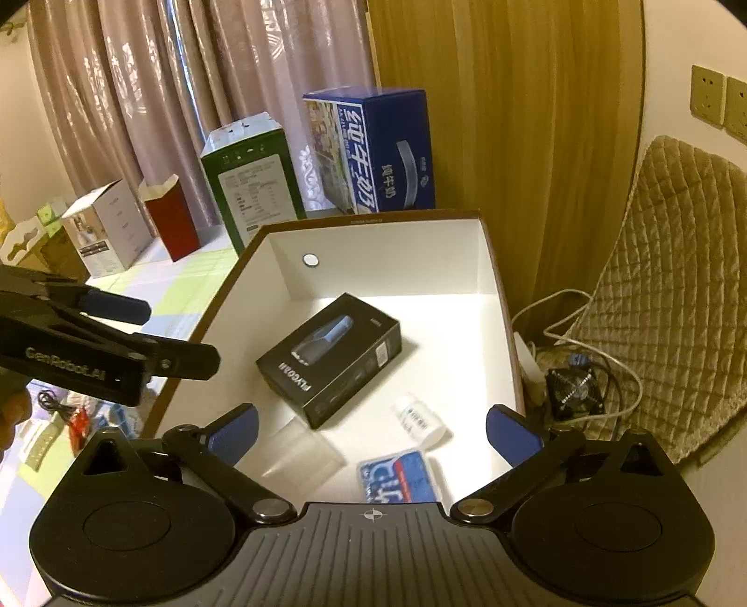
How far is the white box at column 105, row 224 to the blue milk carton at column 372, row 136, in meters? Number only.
0.57
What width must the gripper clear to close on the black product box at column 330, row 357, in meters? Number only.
0.08
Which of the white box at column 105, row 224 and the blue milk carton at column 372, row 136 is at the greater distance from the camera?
white box
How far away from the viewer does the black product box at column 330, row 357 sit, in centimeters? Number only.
31
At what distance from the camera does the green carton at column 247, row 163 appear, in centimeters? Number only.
42
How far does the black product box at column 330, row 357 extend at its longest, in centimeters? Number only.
12
